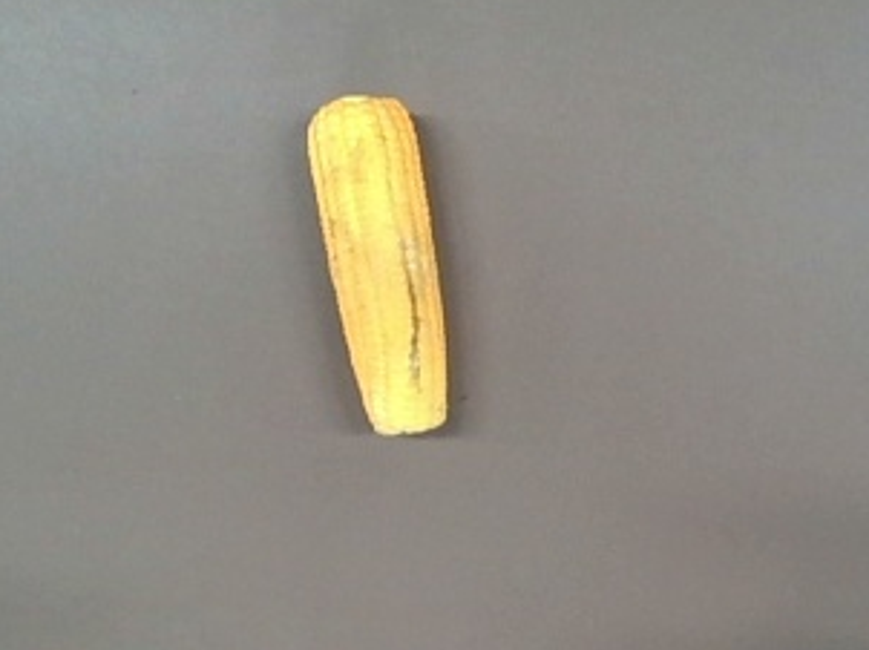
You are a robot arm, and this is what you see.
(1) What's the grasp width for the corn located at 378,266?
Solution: 48 millimeters
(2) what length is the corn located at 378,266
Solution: 155 millimeters
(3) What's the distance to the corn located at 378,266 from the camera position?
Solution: 500 millimeters
